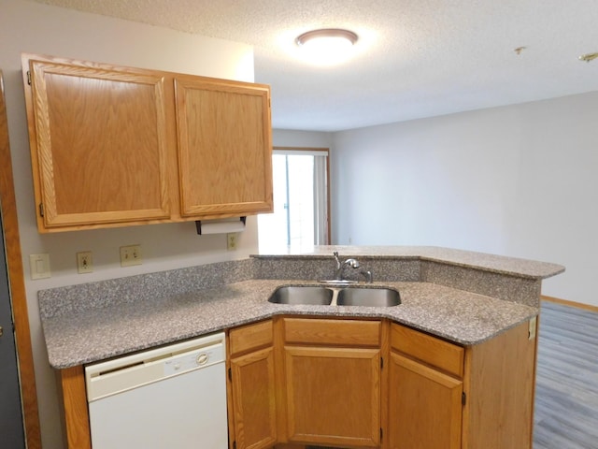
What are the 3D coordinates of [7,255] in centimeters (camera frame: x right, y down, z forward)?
(-135, 14, 178)

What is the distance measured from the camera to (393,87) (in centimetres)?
362

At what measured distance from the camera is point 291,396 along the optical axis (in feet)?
6.63

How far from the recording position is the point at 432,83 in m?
3.50

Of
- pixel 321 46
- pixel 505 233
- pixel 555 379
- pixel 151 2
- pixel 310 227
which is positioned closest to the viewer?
pixel 151 2

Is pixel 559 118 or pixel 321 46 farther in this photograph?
pixel 559 118

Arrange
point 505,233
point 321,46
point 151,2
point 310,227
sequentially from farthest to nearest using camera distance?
point 310,227
point 505,233
point 321,46
point 151,2

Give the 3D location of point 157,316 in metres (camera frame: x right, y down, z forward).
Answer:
(-0.69, 0.45, 1.88)

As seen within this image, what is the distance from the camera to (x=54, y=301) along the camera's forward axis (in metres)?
1.90

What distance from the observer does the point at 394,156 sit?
6.20 m

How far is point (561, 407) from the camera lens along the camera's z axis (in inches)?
98.8

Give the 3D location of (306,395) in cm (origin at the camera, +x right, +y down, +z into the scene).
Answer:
(4, 89, 201)

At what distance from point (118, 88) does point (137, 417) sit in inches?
56.0

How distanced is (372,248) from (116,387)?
1828 mm

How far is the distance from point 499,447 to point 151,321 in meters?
1.73

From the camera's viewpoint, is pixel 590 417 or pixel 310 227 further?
pixel 310 227

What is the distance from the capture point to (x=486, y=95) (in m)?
4.11

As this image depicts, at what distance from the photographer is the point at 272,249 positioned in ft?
9.09

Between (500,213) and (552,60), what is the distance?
7.94ft

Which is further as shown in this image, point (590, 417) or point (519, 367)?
point (590, 417)

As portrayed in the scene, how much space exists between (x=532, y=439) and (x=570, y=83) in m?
3.25

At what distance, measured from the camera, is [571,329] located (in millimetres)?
3766

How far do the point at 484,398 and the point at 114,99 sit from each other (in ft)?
6.90
